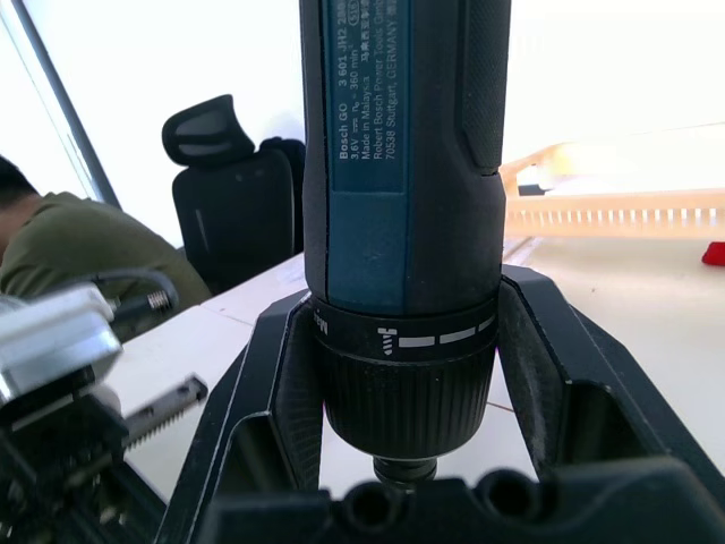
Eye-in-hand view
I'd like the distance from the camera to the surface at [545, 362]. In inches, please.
2.5 inches

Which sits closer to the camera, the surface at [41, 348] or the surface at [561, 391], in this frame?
the surface at [561, 391]

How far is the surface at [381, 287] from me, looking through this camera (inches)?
2.9 inches

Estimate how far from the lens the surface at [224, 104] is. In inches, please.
40.5 inches

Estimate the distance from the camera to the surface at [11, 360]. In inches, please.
5.4 inches

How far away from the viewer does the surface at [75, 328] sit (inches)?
6.1 inches

